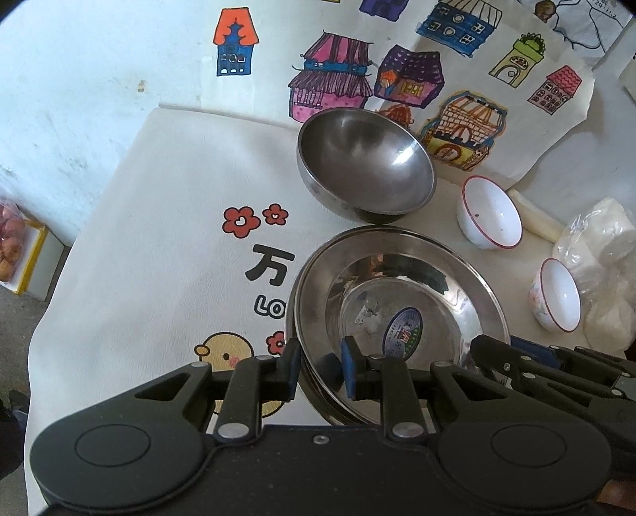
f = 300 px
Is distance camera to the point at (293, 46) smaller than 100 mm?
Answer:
No
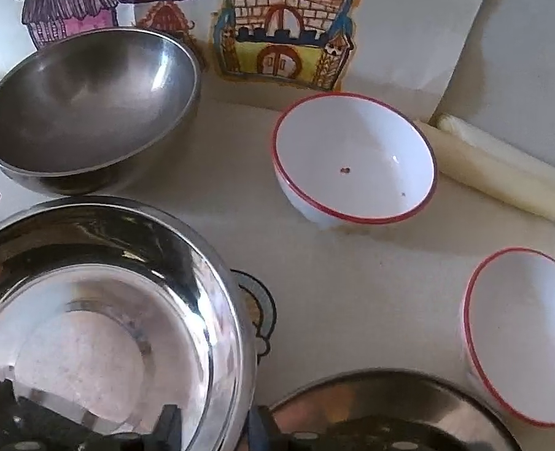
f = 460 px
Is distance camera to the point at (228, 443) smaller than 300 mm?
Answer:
Yes
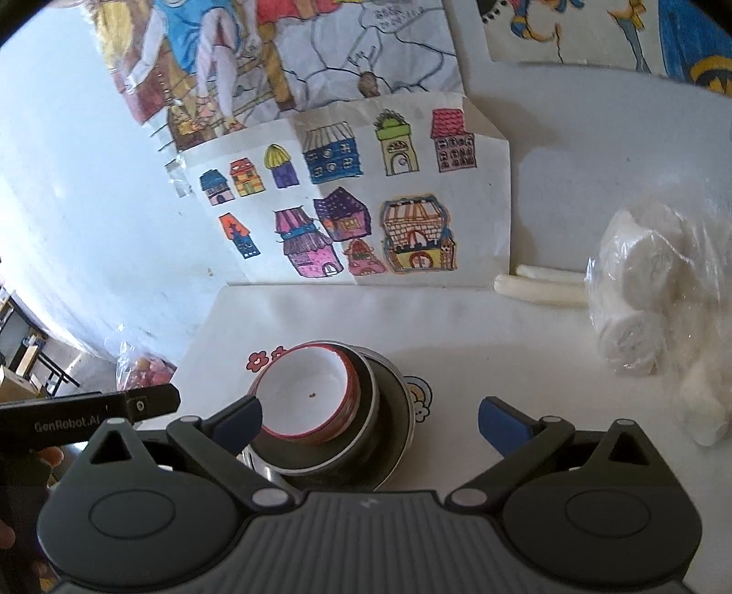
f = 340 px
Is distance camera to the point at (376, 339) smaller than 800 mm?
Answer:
Yes
